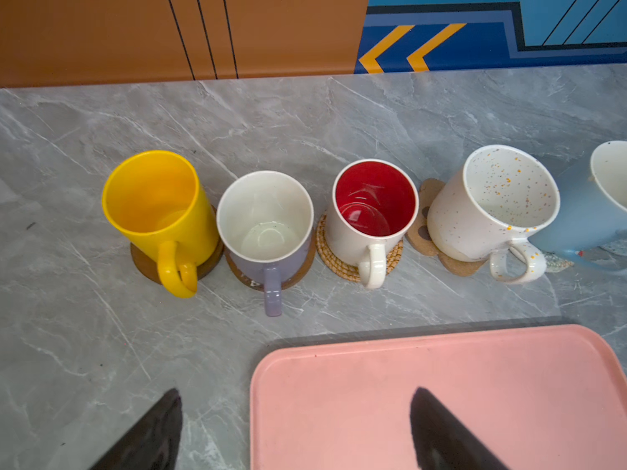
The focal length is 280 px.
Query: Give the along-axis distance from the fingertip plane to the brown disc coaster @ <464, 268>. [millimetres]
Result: approximately 224 millimetres
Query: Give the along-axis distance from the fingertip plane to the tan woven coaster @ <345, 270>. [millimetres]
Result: approximately 222 millimetres
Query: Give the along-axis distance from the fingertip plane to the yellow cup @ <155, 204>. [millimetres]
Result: approximately 230 millimetres
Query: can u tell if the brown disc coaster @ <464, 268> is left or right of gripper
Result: right
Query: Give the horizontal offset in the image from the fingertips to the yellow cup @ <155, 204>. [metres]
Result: left: 0.149 metres
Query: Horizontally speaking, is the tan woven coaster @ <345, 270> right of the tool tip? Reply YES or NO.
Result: YES
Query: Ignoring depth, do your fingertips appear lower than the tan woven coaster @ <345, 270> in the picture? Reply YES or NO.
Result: YES
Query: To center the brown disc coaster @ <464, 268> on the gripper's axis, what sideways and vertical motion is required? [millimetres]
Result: right: 203 millimetres and down: 85 millimetres
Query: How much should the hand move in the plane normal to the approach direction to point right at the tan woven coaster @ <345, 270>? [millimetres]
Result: right: 60 millimetres and down: 85 millimetres
